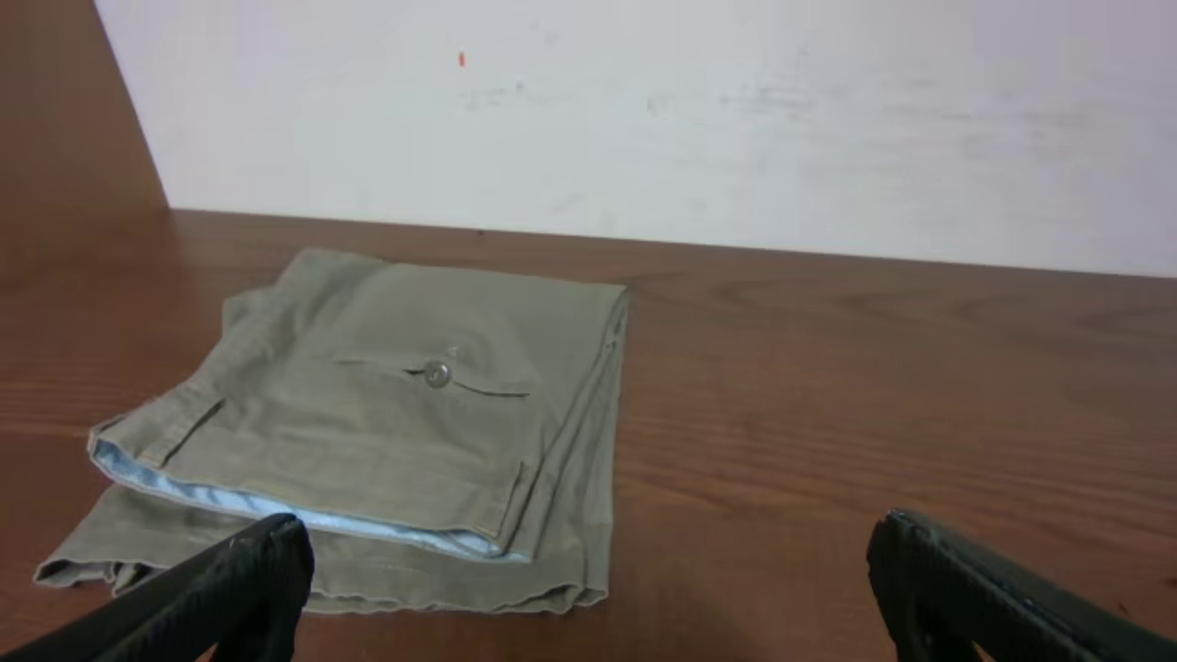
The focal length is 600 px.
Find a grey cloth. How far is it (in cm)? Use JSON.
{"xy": [438, 466], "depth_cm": 30.4}
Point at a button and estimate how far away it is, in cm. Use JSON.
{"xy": [434, 368], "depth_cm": 37.1}
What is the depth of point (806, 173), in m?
0.55
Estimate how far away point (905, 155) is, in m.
0.54
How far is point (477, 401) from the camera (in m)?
0.35
